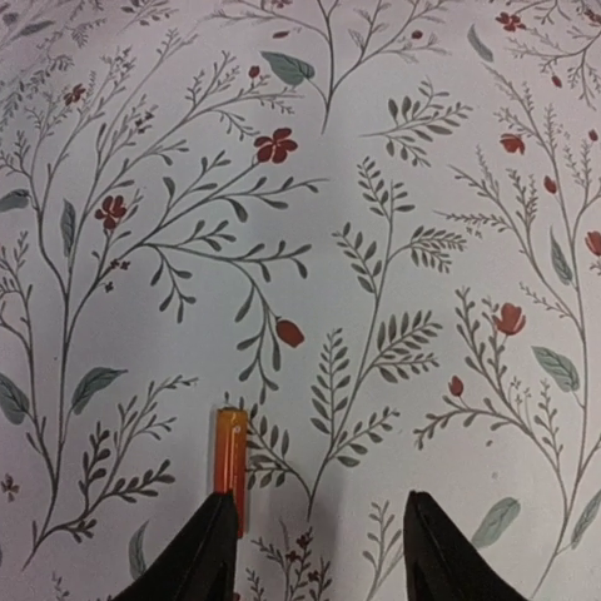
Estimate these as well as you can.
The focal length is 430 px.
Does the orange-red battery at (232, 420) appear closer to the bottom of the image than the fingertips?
no
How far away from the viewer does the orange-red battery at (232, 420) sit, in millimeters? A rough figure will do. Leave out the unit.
135
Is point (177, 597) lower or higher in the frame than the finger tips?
lower
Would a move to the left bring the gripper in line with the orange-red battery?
yes
